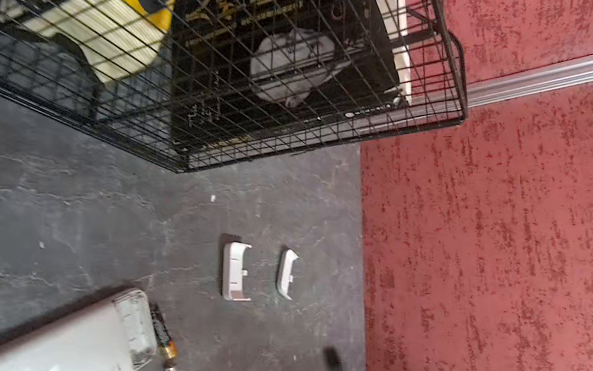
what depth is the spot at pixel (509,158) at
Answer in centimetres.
76.0cm
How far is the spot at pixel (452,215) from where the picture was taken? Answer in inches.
30.8in
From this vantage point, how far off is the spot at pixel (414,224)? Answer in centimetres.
81.5cm
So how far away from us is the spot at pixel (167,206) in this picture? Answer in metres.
0.358m
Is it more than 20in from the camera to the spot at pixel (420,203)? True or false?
True
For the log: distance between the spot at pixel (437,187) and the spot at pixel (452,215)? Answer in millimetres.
63mm
